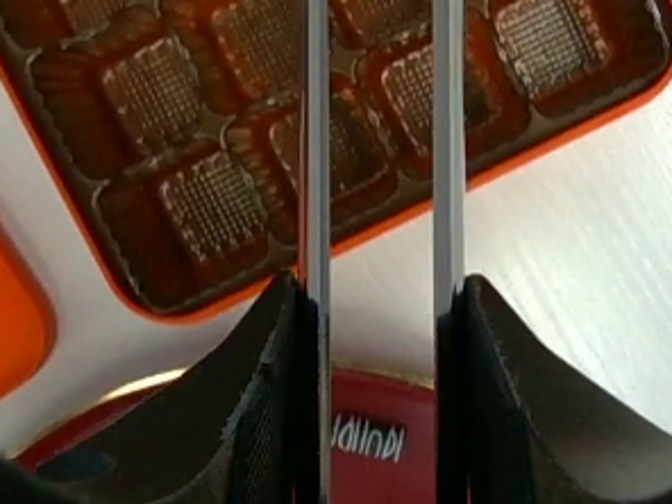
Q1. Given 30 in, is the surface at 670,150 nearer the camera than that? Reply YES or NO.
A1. YES

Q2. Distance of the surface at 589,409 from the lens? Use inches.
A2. It's 3.6 in away.

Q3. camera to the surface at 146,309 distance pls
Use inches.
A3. The surface at 146,309 sits about 10.5 in away.

